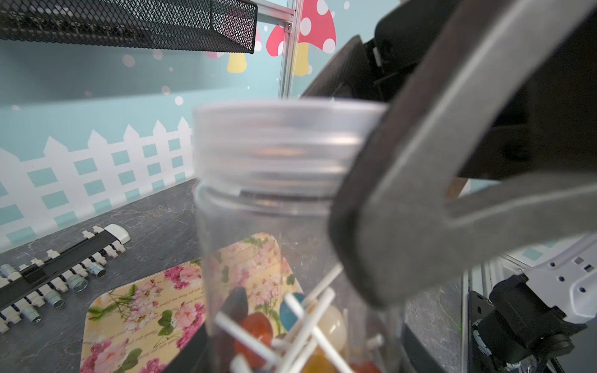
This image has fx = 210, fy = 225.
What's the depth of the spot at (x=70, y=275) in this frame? 33.6 cm
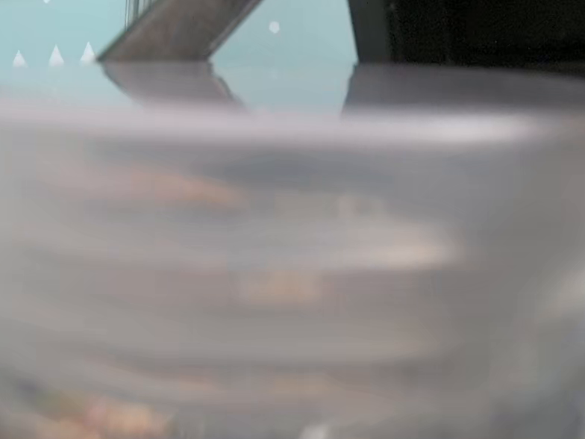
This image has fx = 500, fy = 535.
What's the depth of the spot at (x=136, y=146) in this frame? 4.7 cm
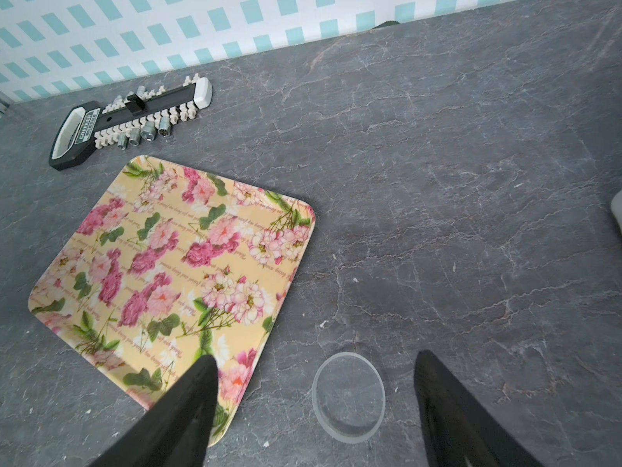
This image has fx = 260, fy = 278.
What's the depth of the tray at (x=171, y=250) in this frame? 30.4 cm
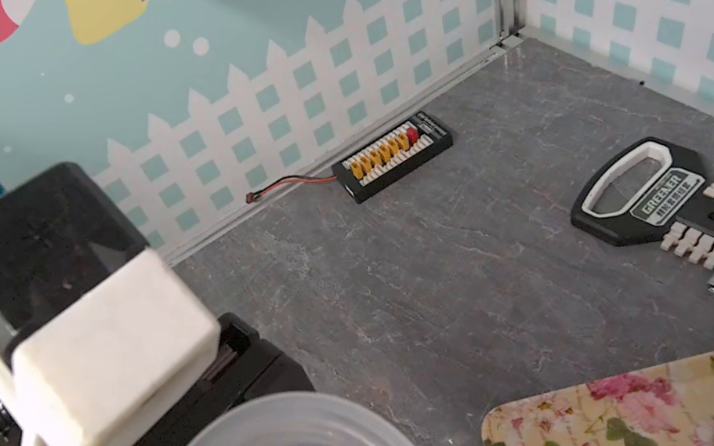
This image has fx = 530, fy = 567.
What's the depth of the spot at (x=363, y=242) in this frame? 63.4 cm
